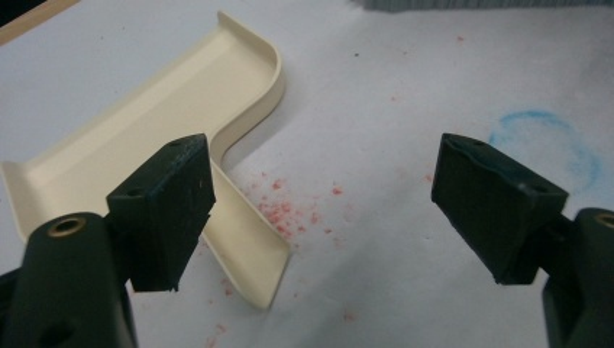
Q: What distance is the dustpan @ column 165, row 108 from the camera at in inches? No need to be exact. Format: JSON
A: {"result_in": 8}
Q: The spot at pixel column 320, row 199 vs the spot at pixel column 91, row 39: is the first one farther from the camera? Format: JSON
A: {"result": false}
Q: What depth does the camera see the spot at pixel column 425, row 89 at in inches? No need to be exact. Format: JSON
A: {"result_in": 7}
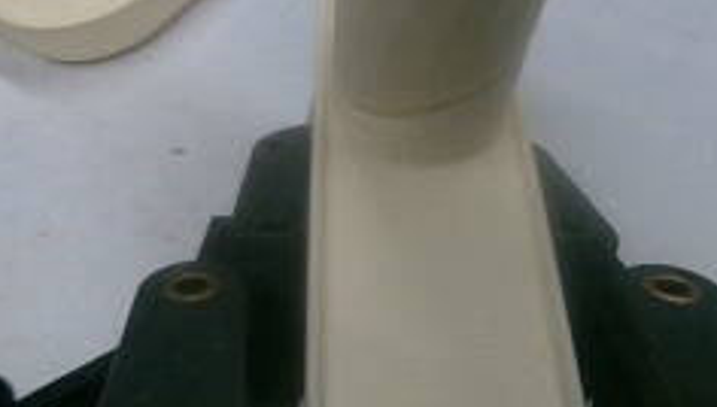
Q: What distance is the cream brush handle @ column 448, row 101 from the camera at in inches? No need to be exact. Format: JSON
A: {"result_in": 3}
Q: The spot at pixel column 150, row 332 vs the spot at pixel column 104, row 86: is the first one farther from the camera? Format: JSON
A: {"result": false}
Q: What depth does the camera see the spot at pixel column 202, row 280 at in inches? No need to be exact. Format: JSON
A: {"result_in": 3}
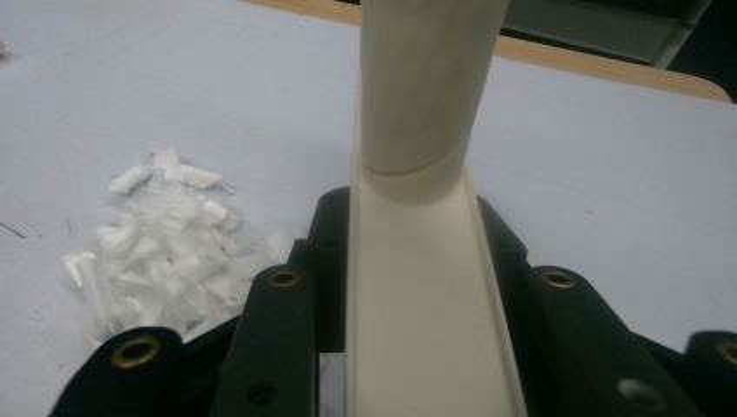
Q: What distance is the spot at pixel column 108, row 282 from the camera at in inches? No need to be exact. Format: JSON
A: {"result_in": 6}
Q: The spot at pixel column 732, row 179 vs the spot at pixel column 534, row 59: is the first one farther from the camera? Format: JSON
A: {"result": false}
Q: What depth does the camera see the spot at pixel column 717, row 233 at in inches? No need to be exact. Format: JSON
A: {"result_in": 8}
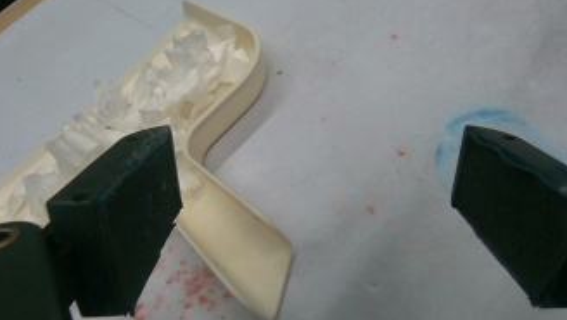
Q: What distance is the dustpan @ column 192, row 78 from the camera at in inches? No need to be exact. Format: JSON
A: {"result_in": 8}
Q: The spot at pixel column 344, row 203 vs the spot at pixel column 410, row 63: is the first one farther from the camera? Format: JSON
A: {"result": false}
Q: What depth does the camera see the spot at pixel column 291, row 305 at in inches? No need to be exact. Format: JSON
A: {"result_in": 6}
